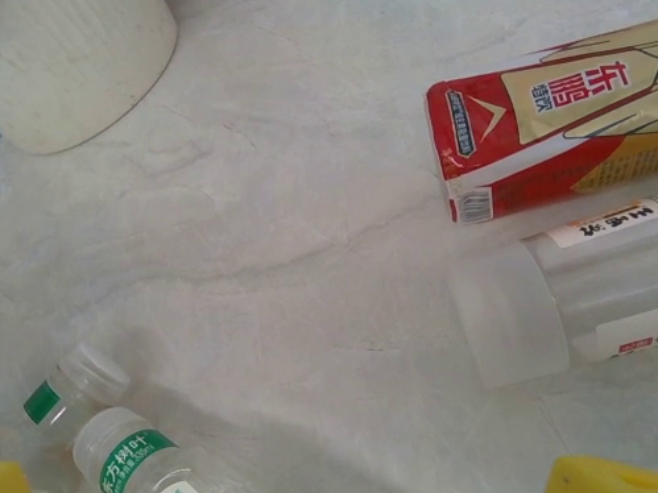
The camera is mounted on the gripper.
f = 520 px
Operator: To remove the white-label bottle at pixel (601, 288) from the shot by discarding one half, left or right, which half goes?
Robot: Right.
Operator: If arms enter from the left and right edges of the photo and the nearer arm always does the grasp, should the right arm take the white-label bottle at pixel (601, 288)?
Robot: Yes.
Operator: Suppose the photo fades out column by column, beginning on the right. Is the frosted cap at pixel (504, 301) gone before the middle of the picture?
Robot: Yes.
